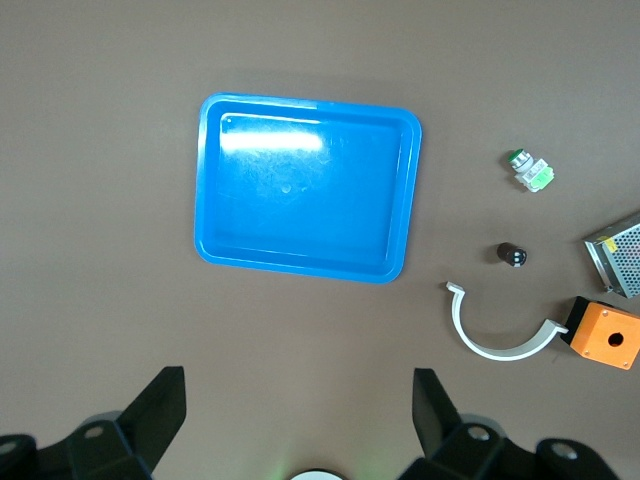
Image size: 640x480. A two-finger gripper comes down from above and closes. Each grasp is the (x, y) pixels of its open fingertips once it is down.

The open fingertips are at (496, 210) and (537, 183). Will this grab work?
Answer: No

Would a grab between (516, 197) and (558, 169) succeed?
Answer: Yes

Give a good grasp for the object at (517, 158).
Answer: [[510, 184], [540, 153]]

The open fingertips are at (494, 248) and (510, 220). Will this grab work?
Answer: No

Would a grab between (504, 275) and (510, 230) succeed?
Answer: Yes

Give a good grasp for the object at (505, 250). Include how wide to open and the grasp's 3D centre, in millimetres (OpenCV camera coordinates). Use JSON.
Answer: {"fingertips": [[501, 266], [518, 239]], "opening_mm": 48, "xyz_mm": [286, 14, 593]}

